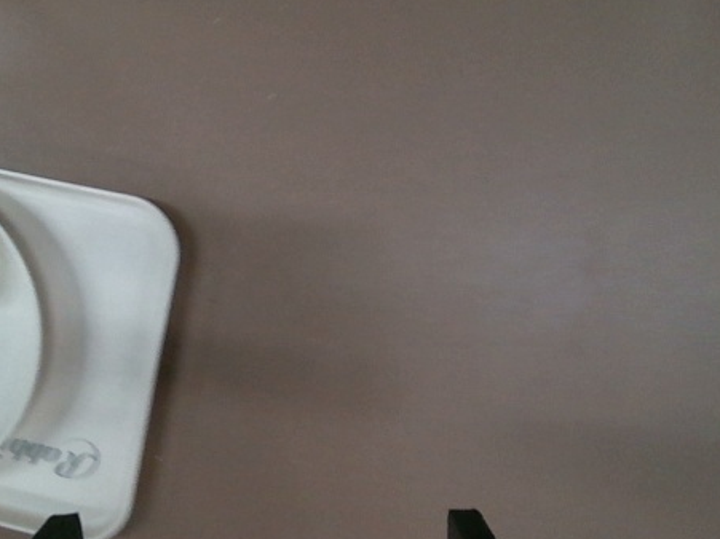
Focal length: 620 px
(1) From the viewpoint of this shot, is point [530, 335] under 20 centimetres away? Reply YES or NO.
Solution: NO.
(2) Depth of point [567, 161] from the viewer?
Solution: About 36.7 centimetres.
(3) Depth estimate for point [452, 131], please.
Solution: About 36.8 centimetres.
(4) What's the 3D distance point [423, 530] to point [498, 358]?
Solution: About 11.4 centimetres.
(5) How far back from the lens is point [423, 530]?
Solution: About 37.0 centimetres.
